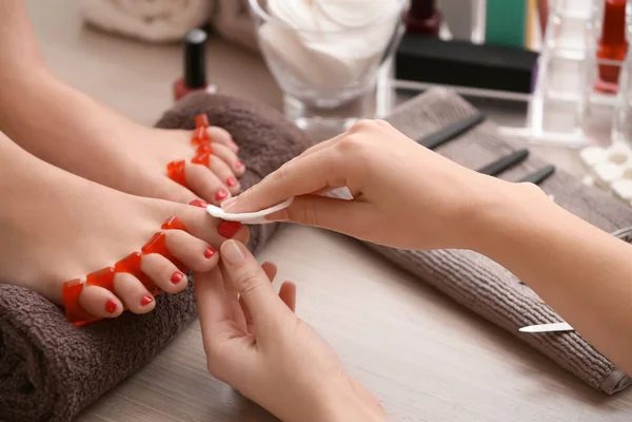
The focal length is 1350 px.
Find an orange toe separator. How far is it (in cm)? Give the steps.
Position in the image: (119, 267)
Edge pixels: (65, 310), (188, 230)
Span in the image = √((188 − 65)² + (310 − 230)²) = 147 px
Real span ≈ 9.0 cm
Depth = focal length × real span / span in the image = 1350 × 9.0 / 147 = 82.7 cm
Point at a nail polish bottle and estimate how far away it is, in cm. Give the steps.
Position in the image: (193, 65)
Edge pixels: (188, 93), (198, 29)
Span in the image = √((198 − 188)² + (93 − 29)²) = 65 px
Real span ≈ 5.0 cm
Depth = focal length × real span / span in the image = 1350 × 5.0 / 65 = 103.8 cm
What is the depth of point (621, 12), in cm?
103.7
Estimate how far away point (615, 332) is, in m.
0.746
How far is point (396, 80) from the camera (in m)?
1.095
